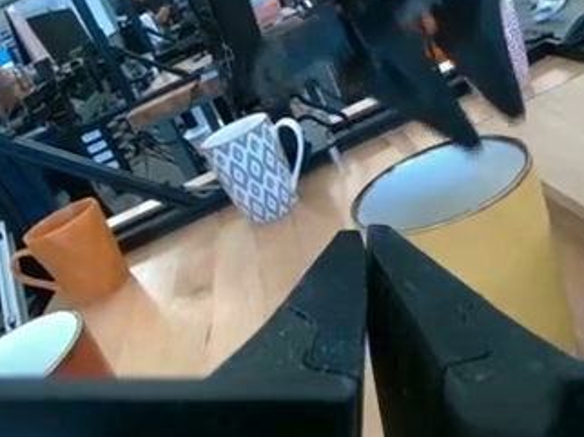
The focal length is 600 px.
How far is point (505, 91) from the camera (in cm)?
32.1
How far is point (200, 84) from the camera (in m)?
1.963
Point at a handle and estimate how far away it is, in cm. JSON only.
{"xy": [24, 252], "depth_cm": 67.0}
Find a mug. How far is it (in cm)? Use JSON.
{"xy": [73, 243], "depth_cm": 65.1}
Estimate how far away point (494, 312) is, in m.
0.072
